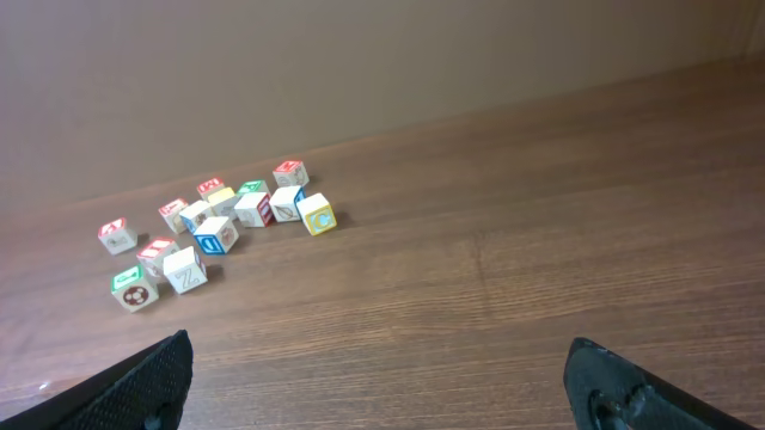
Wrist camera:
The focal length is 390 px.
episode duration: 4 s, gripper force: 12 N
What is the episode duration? The episode duration is 4 s.
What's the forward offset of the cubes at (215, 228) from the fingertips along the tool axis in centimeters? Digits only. 29.9
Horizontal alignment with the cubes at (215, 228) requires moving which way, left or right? left
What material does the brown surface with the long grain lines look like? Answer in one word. Wood
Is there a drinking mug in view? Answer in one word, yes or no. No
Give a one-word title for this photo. Blocks
